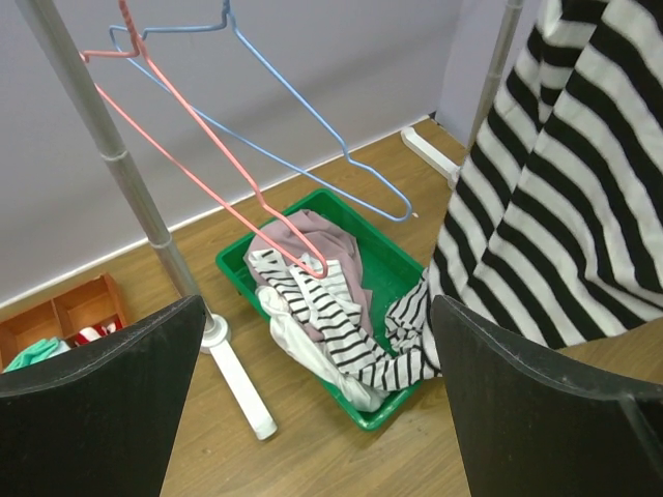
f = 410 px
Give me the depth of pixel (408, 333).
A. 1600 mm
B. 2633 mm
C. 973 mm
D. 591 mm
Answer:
D
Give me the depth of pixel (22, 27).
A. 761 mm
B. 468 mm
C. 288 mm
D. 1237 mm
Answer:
B
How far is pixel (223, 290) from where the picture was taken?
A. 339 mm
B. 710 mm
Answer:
B
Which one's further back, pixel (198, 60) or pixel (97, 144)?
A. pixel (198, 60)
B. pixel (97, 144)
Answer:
A
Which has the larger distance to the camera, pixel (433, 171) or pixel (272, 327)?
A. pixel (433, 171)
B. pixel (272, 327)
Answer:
A
